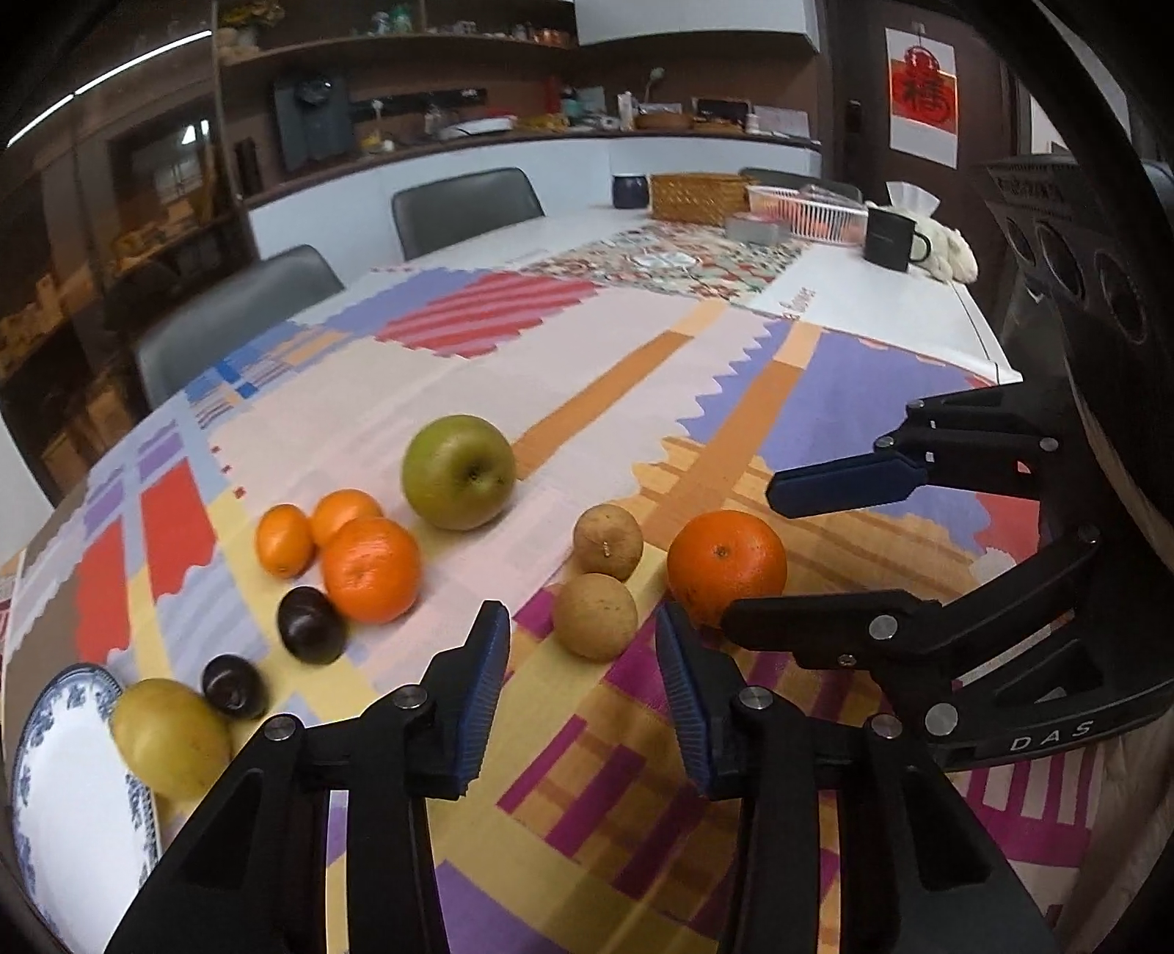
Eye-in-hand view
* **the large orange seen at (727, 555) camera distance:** 13.5cm.
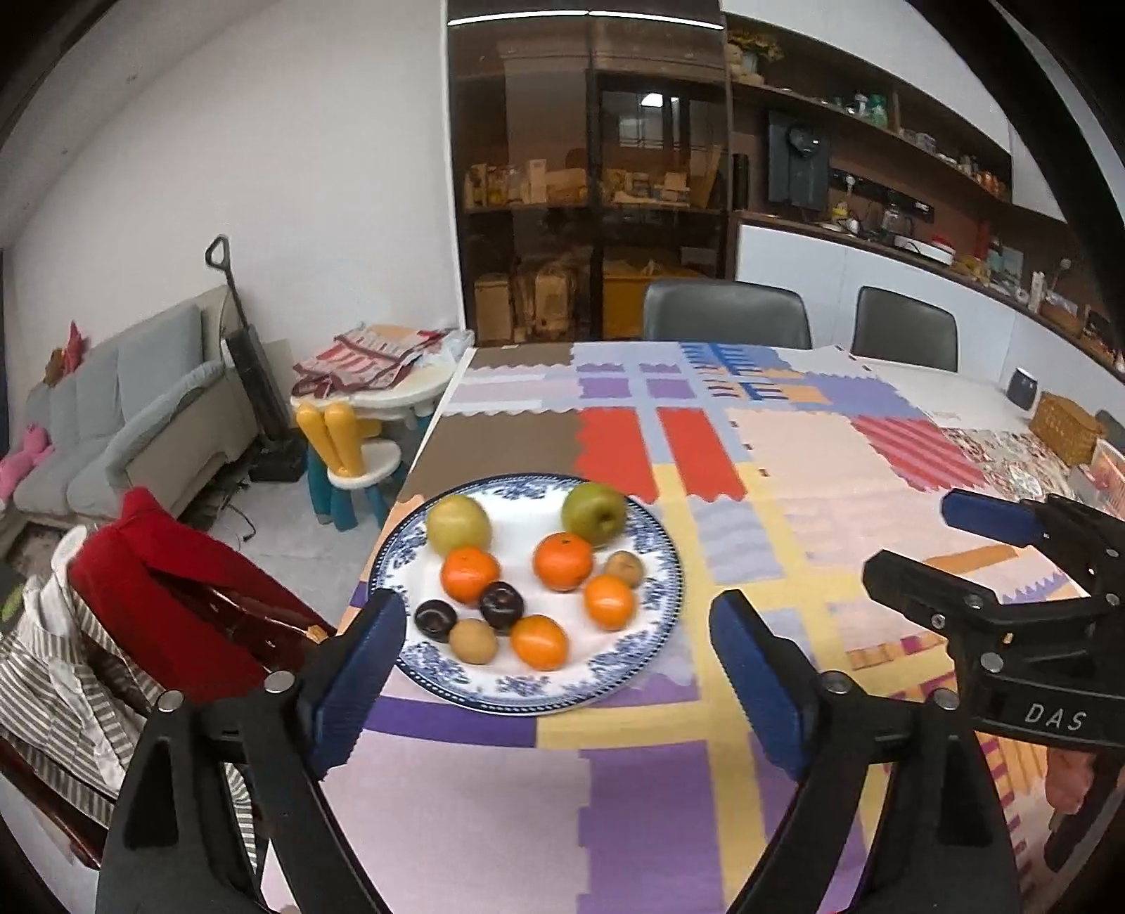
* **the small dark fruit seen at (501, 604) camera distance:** 24.4cm.
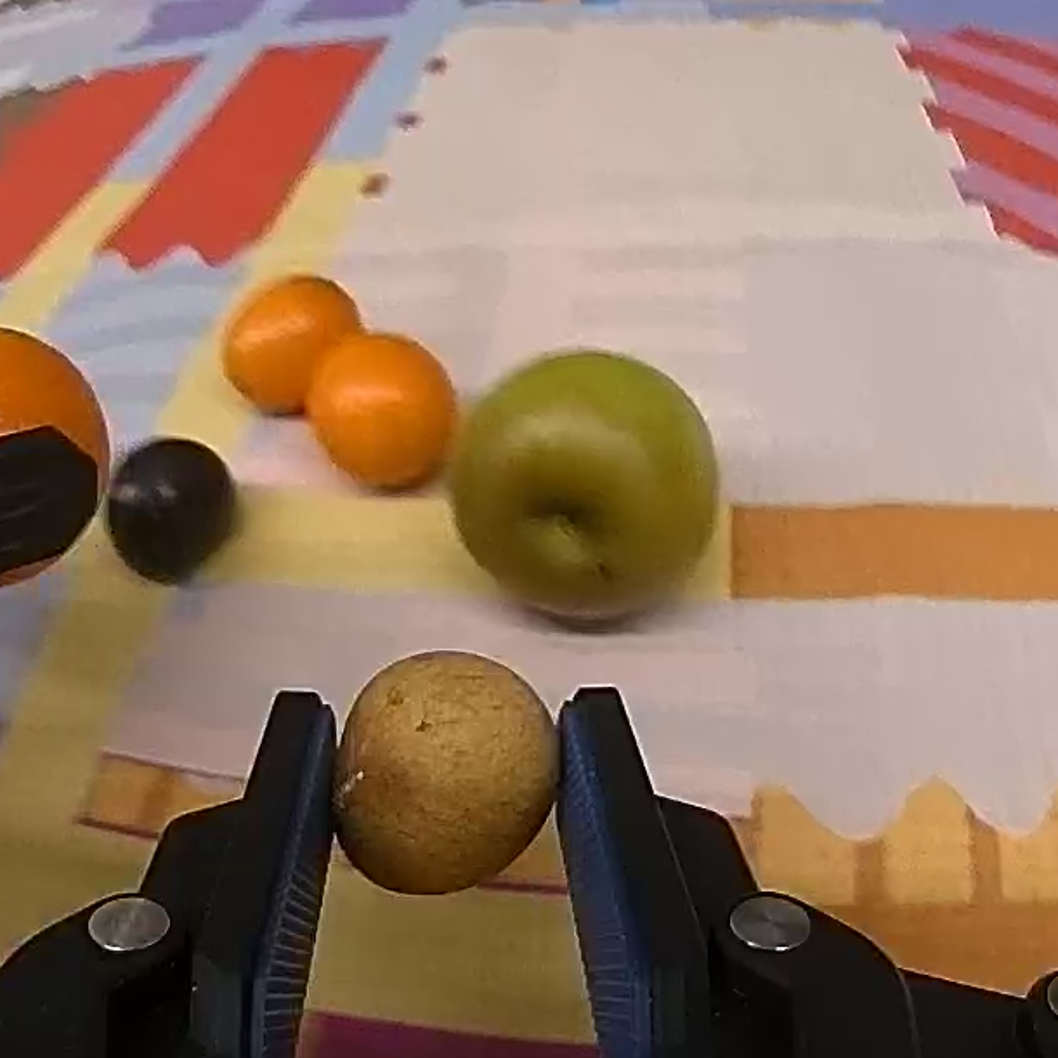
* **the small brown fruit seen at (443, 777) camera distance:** 10.6cm.
